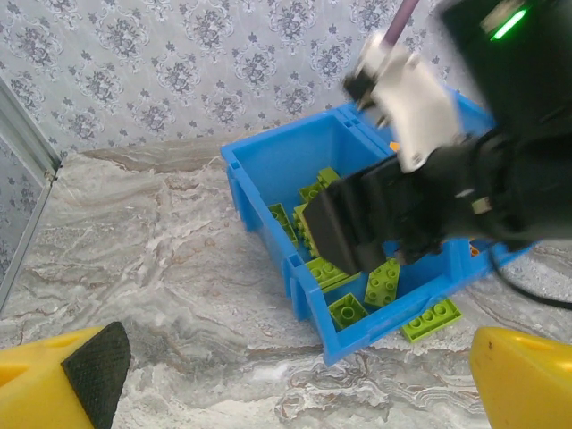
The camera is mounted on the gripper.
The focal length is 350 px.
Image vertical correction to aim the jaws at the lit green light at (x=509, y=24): up
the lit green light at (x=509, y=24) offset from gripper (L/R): right 7.2 cm
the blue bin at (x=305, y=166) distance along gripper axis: 37.1 cm
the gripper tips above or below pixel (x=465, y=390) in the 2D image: above
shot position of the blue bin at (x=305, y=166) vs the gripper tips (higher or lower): higher
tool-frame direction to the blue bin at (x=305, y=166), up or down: down
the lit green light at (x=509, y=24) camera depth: 11.7 cm
